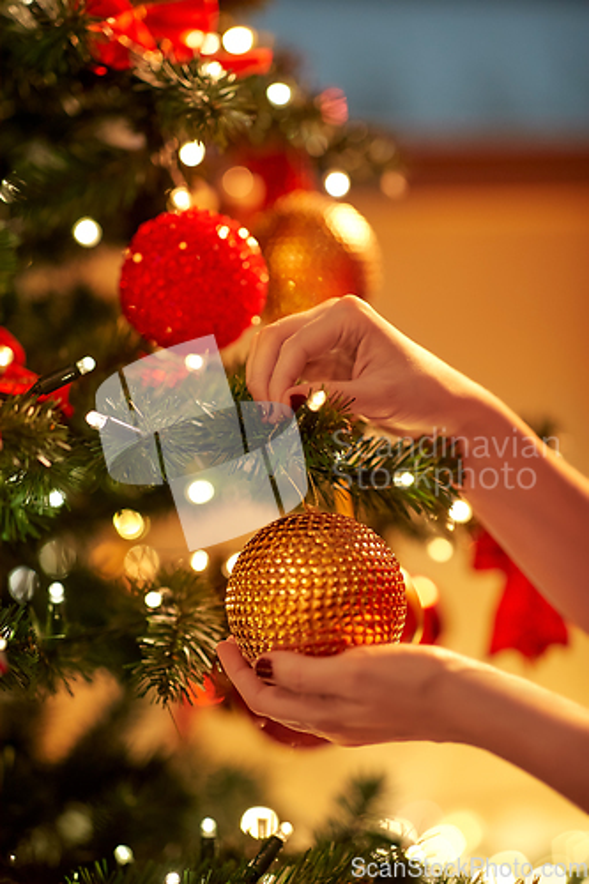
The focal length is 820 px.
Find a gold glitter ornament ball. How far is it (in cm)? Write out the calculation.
Position in the image: (315, 587)
Opposite edges: (227, 594), (402, 580)
Apparent size = √((402 - 227)² + (594 - 580)²) = 176 px
Real size ≈ 9.4 cm
Distance from the camera = focal length · real size / apparent size = 820 · 9.4 / 176 = 43.8 cm
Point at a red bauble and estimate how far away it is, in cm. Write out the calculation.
Position in the image: (193, 278)
Opposite edges: (121, 287), (266, 269)
Apparent size = √((266 - 121)² + (287 - 269)²) = 146 px
Real size ≈ 9.0 cm
Distance from the camera = focal length · real size / apparent size = 820 · 9.0 / 146 = 50.5 cm
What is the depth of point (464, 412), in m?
0.55
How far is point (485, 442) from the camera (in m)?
0.56
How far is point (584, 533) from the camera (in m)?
0.56
